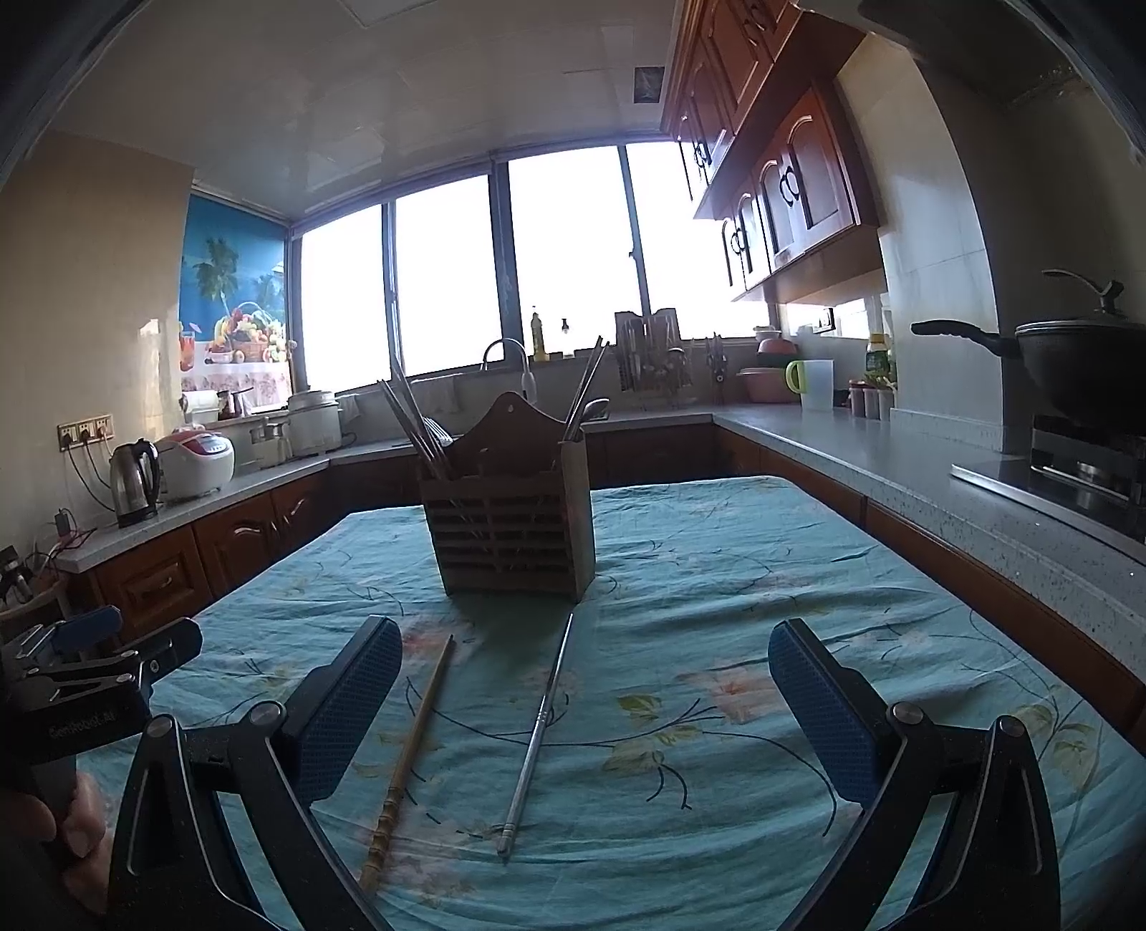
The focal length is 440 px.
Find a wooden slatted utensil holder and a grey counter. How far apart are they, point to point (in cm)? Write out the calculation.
Wooden slatted utensil holder: pixel (511, 528), depth ≈ 38.0 cm
Grey counter: pixel (931, 493), depth ≈ 35.9 cm
Difference across the image ≈ 43.2 cm
Depth difference = 38.0 - 35.9 = 2.1 cm
Total distance = sqrt(difference across the image^2 + depth difference^2) = sqrt(43.2^2 + 2.1^2) = 43.3 cm
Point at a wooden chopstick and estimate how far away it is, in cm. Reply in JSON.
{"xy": [410, 755], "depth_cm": 20.1}
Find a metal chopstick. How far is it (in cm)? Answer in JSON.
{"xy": [538, 726], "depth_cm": 22.6}
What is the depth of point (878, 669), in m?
0.214
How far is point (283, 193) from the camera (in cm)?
160.6
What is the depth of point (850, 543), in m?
0.403
